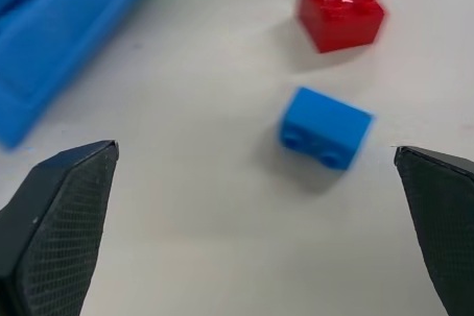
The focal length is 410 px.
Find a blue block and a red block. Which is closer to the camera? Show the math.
Blue block: at (325, 127), depth: about 15.8 cm
Red block: at (342, 11), depth: about 18.8 cm
Comparison: 15.8 < 18.8
Closer to the camera: blue block
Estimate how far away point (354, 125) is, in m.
0.158
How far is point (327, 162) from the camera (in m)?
0.161
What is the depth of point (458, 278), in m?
0.075
